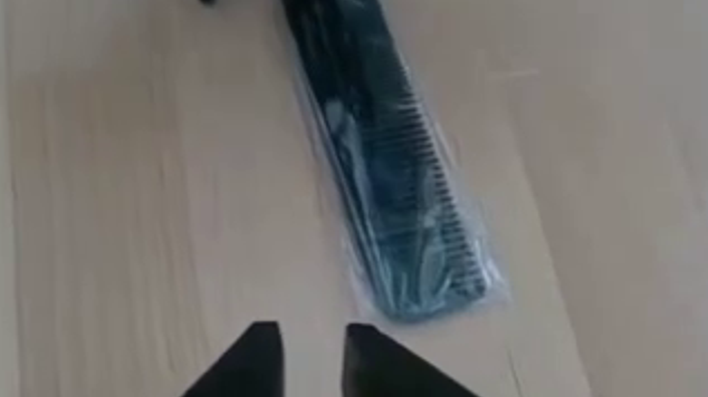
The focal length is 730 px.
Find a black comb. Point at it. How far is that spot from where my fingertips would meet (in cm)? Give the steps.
Where the fingertips would meet: pixel (321, 356), depth ≈ 10.9 cm
Black comb: pixel (425, 266), depth ≈ 19.0 cm
Forward = object depth − fingertip depth = 19.0 − 10.9 = 8.1 cm
Right of the fingertips ≈ 3.5 cm
Down from the fingertips ≈ -1.0 cm
Straight-line distance = √(forward² + right² + down²) = √(8.1² + 3.5² + (-1.0)²) = 8.9 cm
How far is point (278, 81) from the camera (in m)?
0.208
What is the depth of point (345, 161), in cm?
20.0
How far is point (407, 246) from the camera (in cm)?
19.2
